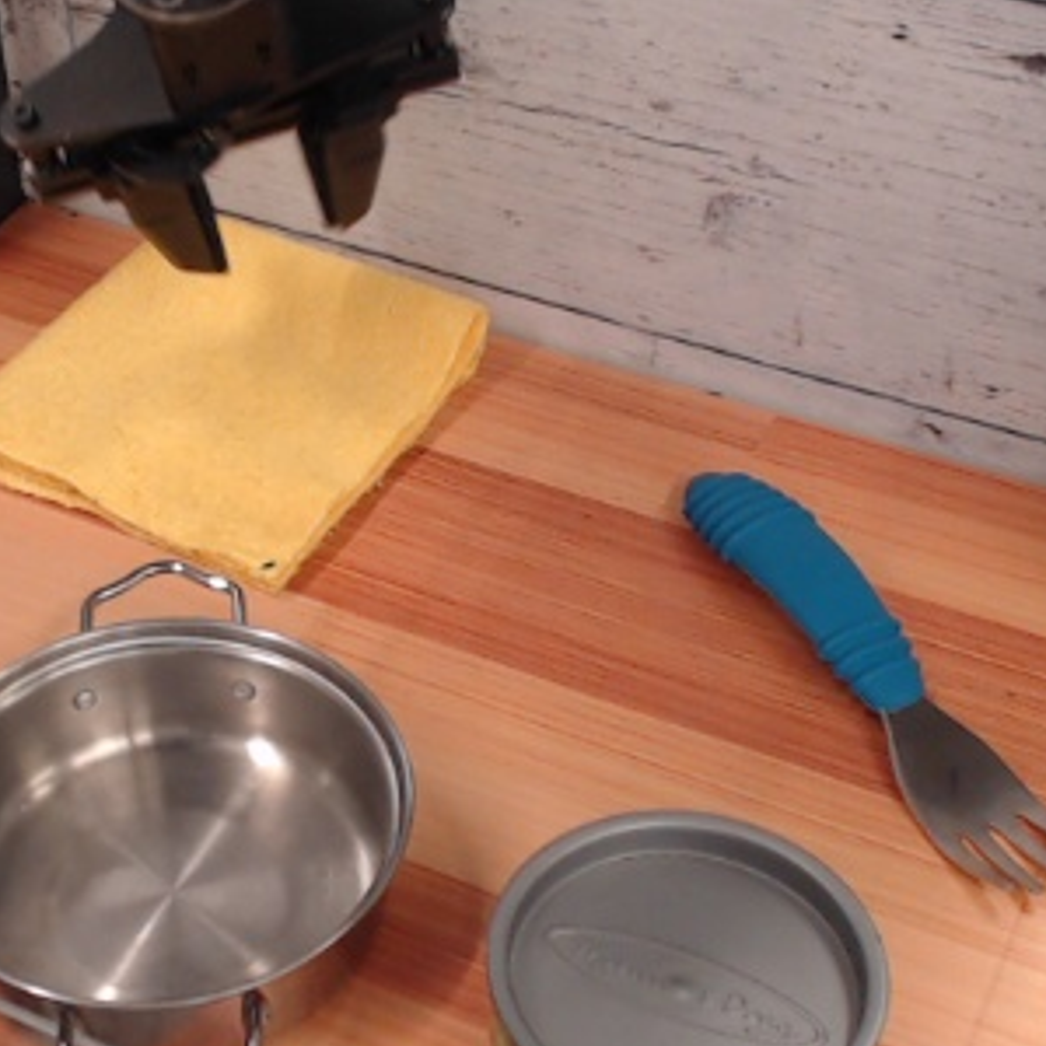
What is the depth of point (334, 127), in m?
0.481
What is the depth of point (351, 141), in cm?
48.8
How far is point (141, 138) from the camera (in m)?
0.478
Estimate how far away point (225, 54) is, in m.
0.448
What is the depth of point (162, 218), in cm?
49.5
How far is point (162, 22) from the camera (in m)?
0.422
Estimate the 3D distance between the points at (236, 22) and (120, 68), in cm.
4.1
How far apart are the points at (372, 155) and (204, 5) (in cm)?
8.4
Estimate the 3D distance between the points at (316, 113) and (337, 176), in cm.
2.1
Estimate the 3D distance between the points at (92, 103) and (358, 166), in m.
0.067
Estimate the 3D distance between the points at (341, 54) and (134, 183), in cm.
5.5
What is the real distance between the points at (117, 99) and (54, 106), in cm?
1.4
